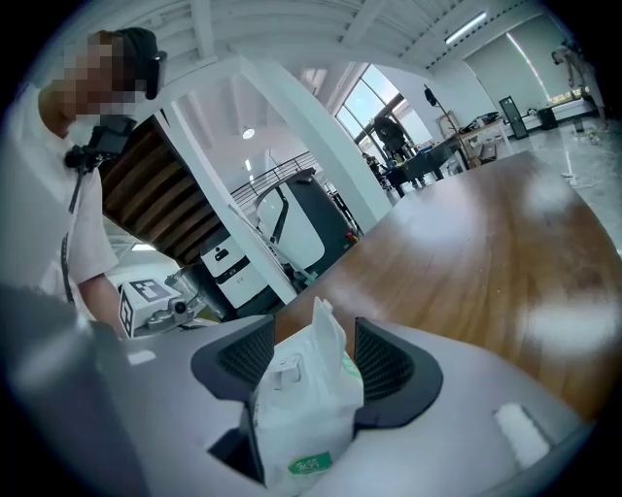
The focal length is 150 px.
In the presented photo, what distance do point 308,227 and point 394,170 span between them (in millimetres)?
960

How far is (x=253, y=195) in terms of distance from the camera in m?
6.389

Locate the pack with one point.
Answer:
[301,408]

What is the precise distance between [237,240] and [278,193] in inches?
22.84

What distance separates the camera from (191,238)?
211.9cm

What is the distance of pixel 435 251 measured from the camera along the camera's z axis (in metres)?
0.226

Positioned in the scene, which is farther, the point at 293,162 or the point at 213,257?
the point at 293,162

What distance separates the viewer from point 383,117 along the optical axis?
223.9 cm

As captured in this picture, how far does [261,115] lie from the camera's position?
4.809 metres

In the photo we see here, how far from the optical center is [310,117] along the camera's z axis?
84.9 centimetres

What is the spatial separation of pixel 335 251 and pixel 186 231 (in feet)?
7.738

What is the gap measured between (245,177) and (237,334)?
7508mm

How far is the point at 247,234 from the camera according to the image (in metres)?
0.979

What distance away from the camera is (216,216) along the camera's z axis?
223.8 centimetres

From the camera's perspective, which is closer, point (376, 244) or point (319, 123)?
point (376, 244)

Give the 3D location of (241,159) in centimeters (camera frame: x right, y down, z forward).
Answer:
(-319.8, -390.1, 565.6)

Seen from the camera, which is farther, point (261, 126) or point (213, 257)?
point (261, 126)

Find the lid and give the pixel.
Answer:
[328, 339]

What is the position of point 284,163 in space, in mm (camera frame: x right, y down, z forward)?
(-1420, -4144, 6698)
